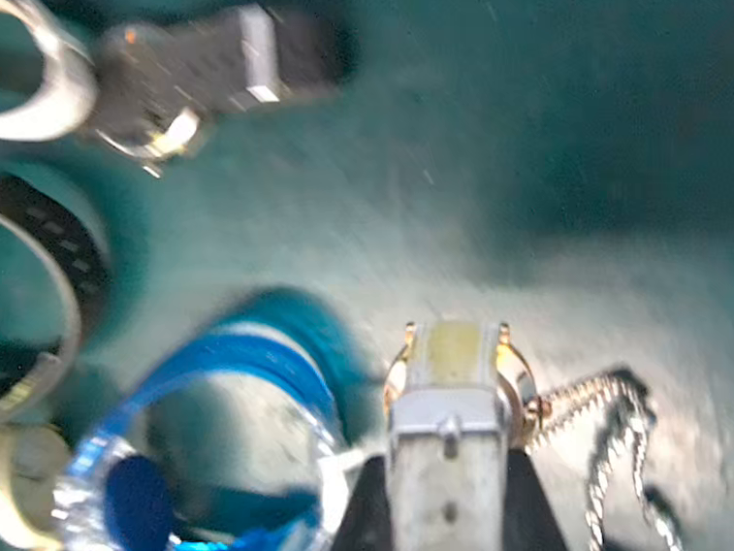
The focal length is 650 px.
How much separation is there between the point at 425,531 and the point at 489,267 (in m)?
0.112

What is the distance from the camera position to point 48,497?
21.8 cm

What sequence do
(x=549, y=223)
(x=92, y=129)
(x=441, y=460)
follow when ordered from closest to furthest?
(x=441, y=460) → (x=549, y=223) → (x=92, y=129)

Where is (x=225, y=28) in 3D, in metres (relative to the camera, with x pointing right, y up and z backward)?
(-0.037, 0.061, -0.167)

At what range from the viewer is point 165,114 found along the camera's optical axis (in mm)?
188

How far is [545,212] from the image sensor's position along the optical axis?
17.9cm

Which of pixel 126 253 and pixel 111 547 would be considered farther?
pixel 126 253

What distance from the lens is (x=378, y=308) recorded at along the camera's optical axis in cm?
19.7

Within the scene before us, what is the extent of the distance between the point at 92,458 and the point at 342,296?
0.077m

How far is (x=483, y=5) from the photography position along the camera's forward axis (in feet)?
0.561

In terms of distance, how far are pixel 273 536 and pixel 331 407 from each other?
0.042 m

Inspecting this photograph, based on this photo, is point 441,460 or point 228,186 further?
point 228,186

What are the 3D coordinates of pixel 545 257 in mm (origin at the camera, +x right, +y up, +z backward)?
(51, 6, -181)

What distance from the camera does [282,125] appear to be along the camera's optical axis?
0.193 meters

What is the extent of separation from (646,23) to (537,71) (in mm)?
31

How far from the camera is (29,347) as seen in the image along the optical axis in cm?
23.2

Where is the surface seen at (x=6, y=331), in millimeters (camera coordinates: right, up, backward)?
(-117, -14, -232)

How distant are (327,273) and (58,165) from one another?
94 millimetres

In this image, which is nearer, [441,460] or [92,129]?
[441,460]

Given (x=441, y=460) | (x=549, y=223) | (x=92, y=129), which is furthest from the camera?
(x=92, y=129)

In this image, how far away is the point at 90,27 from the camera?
7.98 inches

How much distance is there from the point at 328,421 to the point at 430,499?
0.353ft

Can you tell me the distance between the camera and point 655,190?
0.557 ft
